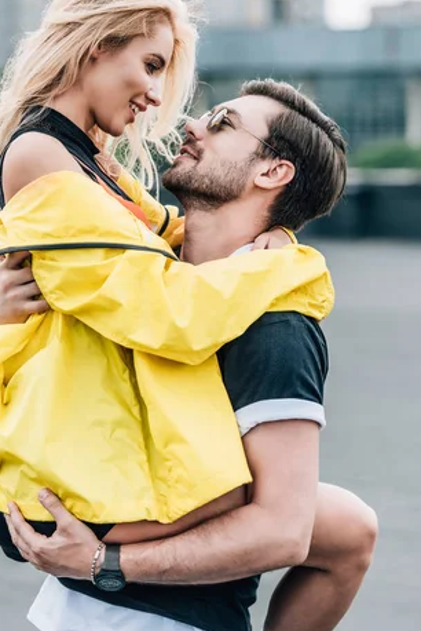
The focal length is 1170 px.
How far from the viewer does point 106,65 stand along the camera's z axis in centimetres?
236

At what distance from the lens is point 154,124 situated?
110 inches

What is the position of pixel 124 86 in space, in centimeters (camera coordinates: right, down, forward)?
(-18, -47, 241)

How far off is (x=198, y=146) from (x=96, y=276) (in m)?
0.47

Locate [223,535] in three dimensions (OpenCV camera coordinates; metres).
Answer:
(0.02, 0.35, 1.88)

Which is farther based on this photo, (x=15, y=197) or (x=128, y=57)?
(x=128, y=57)

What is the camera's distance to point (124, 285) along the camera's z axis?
6.19 feet

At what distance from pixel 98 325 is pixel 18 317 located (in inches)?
8.9

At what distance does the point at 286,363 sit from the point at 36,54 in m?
0.88

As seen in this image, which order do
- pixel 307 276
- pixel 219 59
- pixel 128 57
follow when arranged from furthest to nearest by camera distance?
1. pixel 219 59
2. pixel 128 57
3. pixel 307 276

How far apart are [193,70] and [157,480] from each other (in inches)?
46.3

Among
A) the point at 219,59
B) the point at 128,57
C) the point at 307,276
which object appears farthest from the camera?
the point at 219,59

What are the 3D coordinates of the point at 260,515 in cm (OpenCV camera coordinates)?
(8, 32, 188)

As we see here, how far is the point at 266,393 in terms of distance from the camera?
1.89m

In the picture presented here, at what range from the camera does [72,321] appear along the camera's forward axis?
1.95 metres

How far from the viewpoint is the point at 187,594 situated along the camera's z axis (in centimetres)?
197

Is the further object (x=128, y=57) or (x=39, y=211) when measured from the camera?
(x=128, y=57)

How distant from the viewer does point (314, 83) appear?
6204 centimetres

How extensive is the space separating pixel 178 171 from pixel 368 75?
61.7 m

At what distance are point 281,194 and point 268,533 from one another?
26.3 inches

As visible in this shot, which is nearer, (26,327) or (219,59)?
(26,327)

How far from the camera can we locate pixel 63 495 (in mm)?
1880

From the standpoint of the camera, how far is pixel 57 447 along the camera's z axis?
185 centimetres
